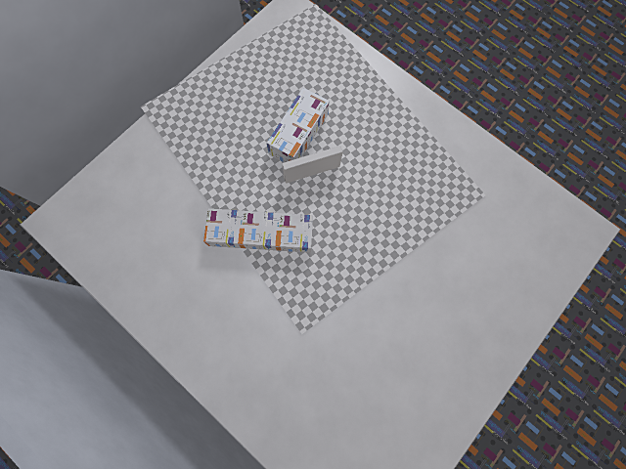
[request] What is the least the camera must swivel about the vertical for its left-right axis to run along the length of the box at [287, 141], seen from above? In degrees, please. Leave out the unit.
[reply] 61
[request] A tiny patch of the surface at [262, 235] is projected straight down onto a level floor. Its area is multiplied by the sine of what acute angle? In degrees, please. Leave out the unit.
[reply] 90
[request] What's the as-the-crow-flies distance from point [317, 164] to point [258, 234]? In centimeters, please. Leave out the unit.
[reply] 15.6
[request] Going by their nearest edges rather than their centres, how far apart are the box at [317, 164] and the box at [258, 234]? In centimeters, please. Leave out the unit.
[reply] 6.7
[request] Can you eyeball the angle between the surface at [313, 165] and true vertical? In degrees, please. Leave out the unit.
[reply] 1
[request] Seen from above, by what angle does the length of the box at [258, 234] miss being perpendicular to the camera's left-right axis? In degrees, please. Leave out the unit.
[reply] 89
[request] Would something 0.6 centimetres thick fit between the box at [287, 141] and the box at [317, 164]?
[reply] Yep
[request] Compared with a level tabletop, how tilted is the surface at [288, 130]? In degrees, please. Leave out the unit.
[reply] 0
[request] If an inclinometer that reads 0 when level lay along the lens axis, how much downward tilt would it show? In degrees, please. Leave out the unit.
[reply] 76
